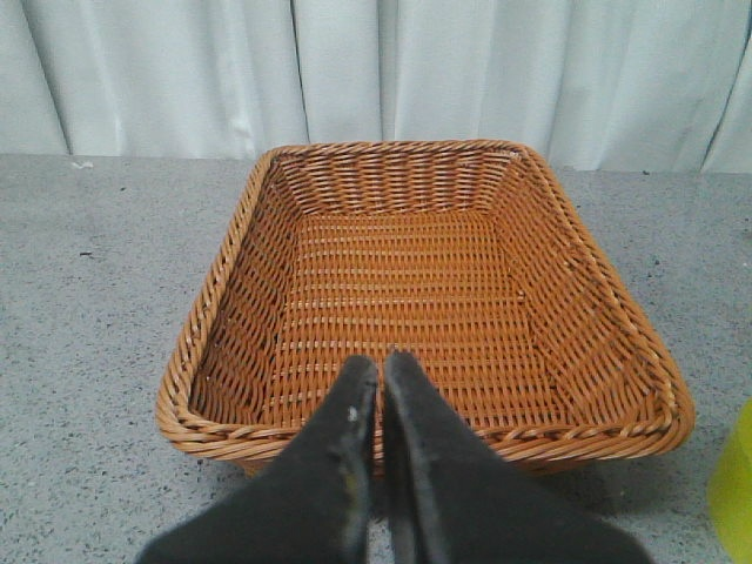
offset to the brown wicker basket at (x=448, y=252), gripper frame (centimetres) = 6.3 to the right, then 8.7 down, then 34.2 forward
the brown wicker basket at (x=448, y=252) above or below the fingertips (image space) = above
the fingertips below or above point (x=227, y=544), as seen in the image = above
